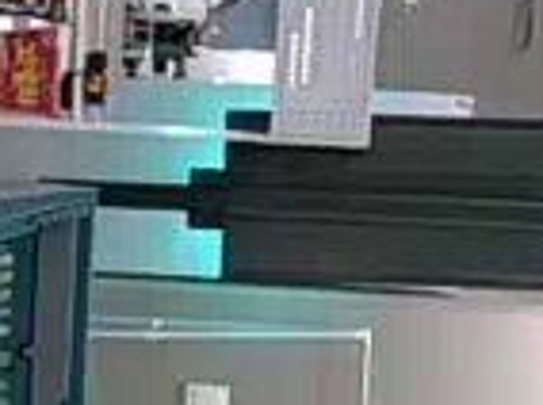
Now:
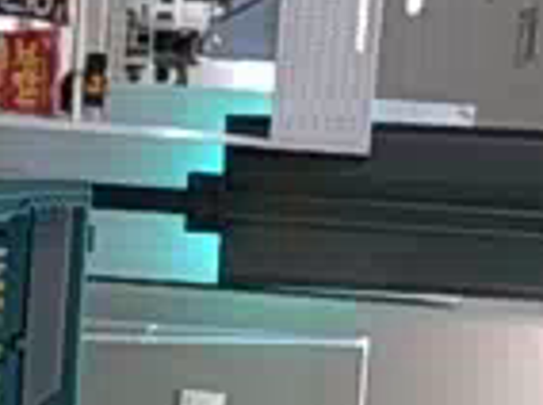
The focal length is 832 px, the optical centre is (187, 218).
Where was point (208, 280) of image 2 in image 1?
[211, 275]
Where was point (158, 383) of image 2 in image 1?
[163, 378]
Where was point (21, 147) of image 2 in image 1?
[21, 146]
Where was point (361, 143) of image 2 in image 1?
[361, 137]
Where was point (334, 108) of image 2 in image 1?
[334, 103]
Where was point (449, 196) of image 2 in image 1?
[450, 189]
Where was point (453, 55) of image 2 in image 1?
[451, 43]
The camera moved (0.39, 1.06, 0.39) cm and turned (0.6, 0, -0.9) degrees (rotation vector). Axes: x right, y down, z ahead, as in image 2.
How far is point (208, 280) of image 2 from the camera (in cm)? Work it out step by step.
Same point in image 1: (211, 275)
Lens distortion: small
Corrected for the turn = (211, 275) rotated by (-0.6, 0, 0.9) degrees = (210, 284)
Parallax in y = 284 - 280 = 4 px, too small to triangulate
Estimated depth ≈ 239.8 cm
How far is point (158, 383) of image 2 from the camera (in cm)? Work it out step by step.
Same point in image 1: (163, 378)
Lens distortion: small
Corrected for the turn = (163, 378) rotated by (-0.6, 0, 0.9) degrees = (160, 387)
Parallax in y = 387 - 383 = 4 px, too small to triangulate
Estimated depth ≈ 236.6 cm
